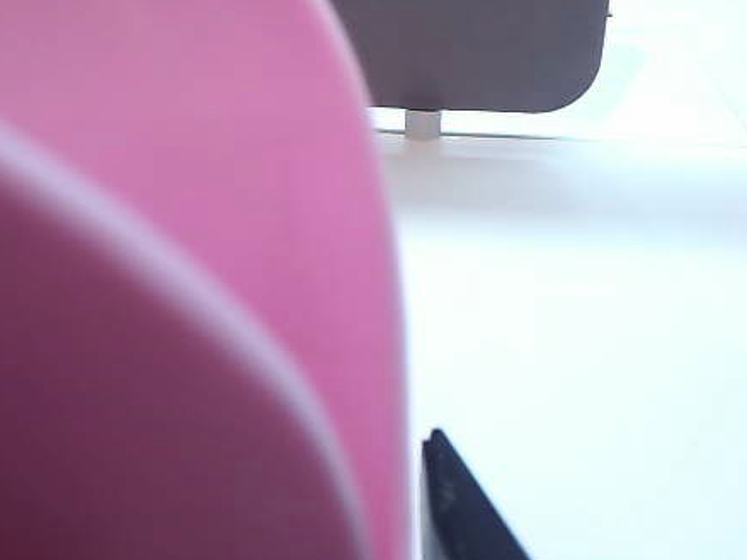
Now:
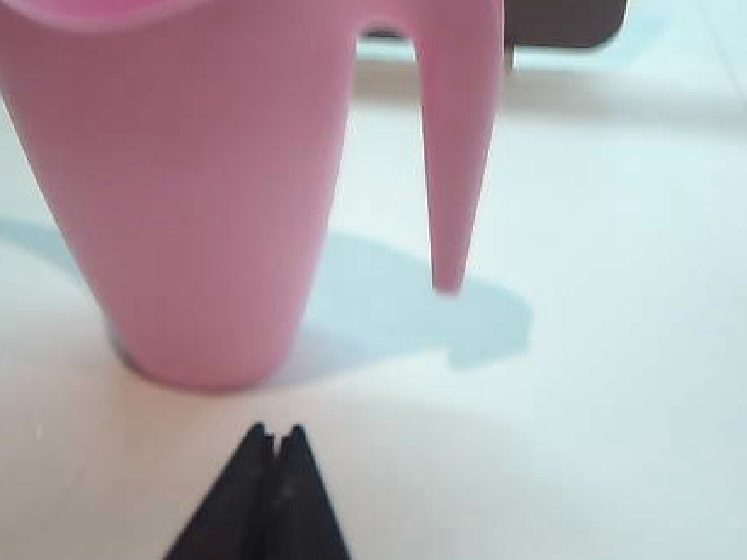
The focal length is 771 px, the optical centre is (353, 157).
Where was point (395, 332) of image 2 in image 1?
out of view
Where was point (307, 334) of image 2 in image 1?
out of view
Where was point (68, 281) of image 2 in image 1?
out of view
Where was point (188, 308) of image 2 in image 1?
out of view
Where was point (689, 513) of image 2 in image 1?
out of view
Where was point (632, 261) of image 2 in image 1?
out of view
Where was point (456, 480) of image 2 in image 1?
out of view
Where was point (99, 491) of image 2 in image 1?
out of view
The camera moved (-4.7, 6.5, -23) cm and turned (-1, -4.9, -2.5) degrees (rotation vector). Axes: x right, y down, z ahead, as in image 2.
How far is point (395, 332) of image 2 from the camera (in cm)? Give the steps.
Same point in image 1: out of view, so can't triangulate
Depth ≈ 39.8 cm
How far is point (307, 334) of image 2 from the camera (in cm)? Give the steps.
Same point in image 1: out of view, so can't triangulate
Depth ≈ 39.9 cm
